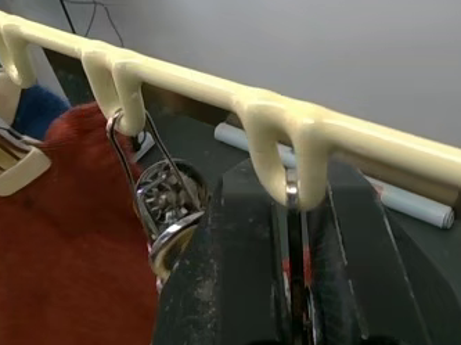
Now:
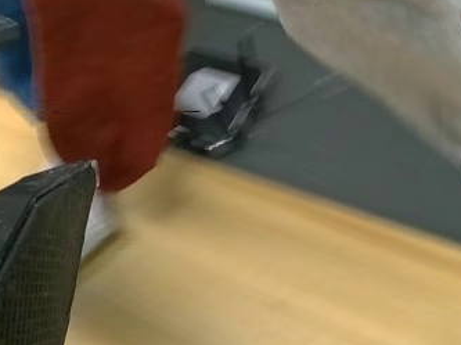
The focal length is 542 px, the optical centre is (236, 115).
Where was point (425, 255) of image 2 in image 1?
out of view
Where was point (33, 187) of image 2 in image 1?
on the gripper
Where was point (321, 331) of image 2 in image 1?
out of view
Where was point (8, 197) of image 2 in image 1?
on the gripper
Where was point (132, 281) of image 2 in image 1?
out of view
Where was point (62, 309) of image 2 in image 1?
on the gripper
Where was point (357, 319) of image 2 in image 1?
out of view
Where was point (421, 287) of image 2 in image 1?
out of view
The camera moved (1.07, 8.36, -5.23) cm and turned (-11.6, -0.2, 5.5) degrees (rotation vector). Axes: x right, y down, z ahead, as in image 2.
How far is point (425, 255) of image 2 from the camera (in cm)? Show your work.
Same point in image 1: out of view, so can't triangulate
Depth ≈ 30.7 cm
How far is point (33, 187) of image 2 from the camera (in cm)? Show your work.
Same point in image 1: it moves with the camera, so can't triangulate
Depth ≈ 8.2 cm
